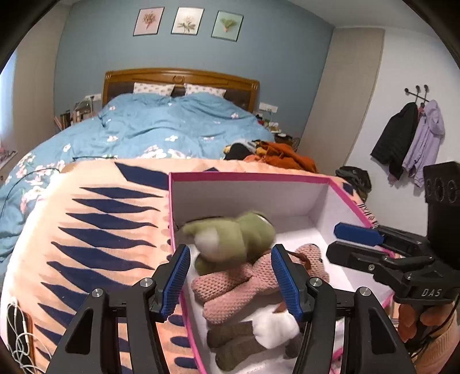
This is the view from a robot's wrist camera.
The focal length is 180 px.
estimated width of the green plush toy = 6 cm
the blue duvet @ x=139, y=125 camera depth = 92 cm
range the green plush toy @ x=226, y=243 to the blue duvet @ x=139, y=125 = 107 cm
